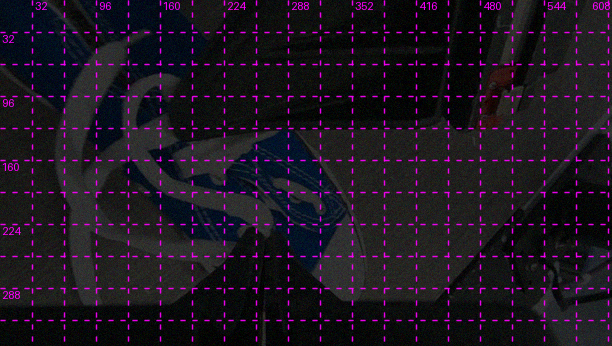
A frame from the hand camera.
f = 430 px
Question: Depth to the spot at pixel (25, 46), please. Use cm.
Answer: 13.6

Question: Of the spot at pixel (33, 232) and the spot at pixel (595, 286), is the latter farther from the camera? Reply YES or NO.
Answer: YES

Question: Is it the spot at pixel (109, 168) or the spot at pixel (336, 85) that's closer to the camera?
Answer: spot at pixel (336, 85)

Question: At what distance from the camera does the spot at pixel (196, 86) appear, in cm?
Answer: 11.8

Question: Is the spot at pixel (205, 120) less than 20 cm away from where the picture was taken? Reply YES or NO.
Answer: YES

